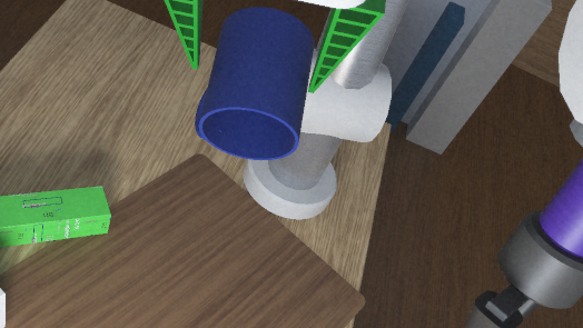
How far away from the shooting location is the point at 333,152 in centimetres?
89.4

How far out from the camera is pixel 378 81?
2.695 feet

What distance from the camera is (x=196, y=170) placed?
93.6 centimetres

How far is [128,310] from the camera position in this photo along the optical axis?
0.756 metres

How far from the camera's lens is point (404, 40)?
2.247 m

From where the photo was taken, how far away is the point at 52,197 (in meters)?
0.776

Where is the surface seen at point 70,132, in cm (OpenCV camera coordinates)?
(-30.9, -4.3, 90.6)

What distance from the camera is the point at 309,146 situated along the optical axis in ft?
2.842

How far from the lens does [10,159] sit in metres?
0.843

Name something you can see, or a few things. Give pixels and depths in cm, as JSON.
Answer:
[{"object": "box", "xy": [23, 218], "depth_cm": 74.4}, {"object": "mug", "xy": [257, 82], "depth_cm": 51.1}]
